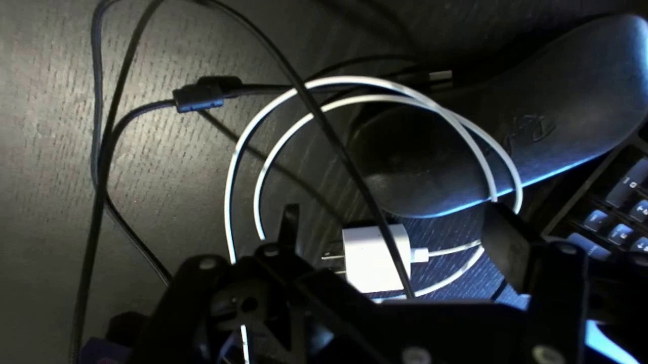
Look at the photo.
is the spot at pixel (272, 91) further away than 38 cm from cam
No

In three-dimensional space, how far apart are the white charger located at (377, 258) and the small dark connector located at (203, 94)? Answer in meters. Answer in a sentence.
The estimated distance from the small dark connector located at (203, 94) to the white charger located at (377, 258) is 0.145 m.

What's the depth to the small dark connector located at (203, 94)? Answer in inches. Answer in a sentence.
The z-distance from the camera to the small dark connector located at (203, 94) is 8.0 in.

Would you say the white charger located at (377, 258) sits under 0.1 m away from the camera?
No

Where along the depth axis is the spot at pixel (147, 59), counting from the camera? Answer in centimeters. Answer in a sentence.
In this image, the depth of the spot at pixel (147, 59) is roughly 21.5 cm.

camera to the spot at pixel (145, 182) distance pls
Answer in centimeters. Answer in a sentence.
The z-distance from the camera to the spot at pixel (145, 182) is 24.4 cm.

